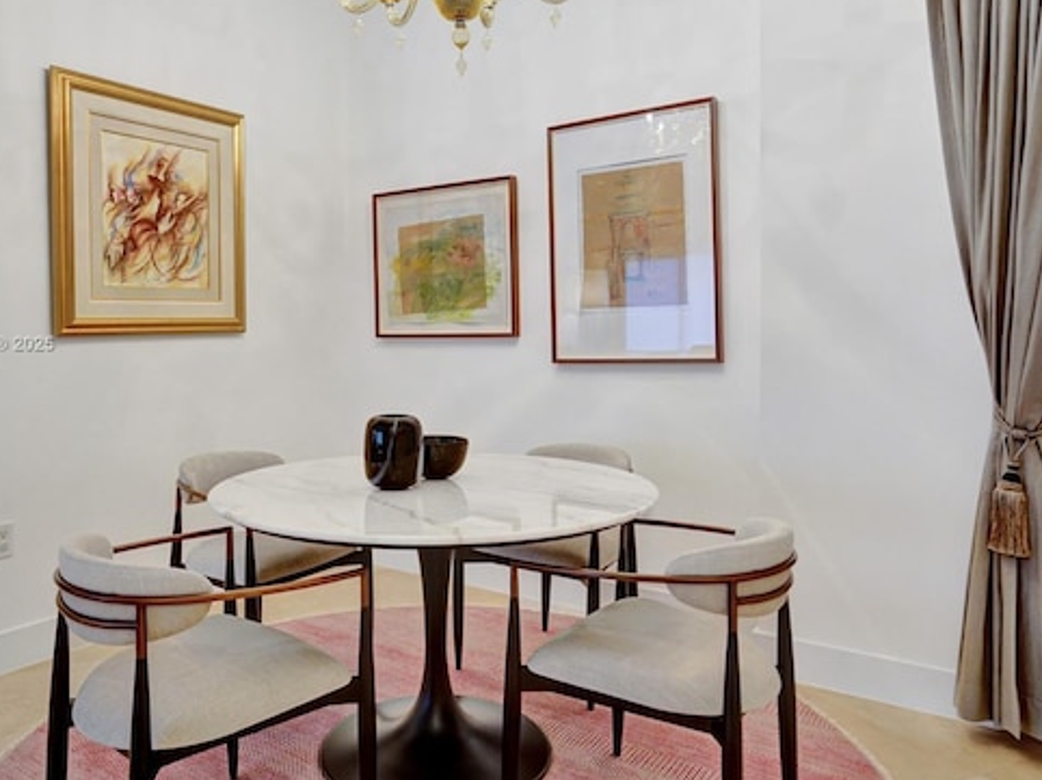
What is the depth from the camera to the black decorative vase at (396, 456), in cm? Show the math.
Edge pixels: (393, 413), (393, 491)
True size across the view ≈ 20.1 cm
Size in the image = 491 - 413 = 78 px
Focal length ≈ 790 px
Depth = focal length × true size / size in the image = 790 × 20.1 / 78 = 203.6 cm
